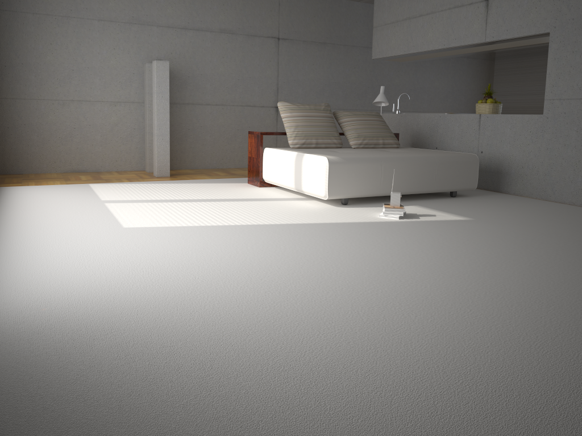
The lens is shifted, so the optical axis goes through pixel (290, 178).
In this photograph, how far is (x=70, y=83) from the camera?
24.7ft

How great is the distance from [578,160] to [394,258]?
345 cm

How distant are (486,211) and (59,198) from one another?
4446mm

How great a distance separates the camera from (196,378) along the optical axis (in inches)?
68.9

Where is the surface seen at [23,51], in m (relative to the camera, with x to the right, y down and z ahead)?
(-3.83, -1.80, 7.19)

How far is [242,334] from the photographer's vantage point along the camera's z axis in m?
2.12

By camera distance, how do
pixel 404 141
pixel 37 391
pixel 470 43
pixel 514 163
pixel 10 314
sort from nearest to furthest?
pixel 37 391, pixel 10 314, pixel 514 163, pixel 470 43, pixel 404 141

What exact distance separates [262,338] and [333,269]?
3.44ft

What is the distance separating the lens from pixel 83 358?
1873mm

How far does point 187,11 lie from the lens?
26.9ft

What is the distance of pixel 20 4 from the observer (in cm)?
711

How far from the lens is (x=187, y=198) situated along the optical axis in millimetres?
5528

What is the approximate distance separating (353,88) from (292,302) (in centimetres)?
780

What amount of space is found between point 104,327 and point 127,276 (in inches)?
27.3

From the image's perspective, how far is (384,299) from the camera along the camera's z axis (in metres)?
2.56

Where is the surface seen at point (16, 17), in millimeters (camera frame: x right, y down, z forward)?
(-3878, -2265, 7106)

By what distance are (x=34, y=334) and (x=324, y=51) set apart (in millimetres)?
8143

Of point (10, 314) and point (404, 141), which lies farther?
point (404, 141)

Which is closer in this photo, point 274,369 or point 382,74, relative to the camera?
point 274,369

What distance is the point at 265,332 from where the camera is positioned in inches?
84.0

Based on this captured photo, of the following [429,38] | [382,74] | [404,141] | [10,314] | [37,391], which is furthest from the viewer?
[382,74]

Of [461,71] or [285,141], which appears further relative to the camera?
[461,71]

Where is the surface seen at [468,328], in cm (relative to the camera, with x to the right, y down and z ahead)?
(78, 67, 222)
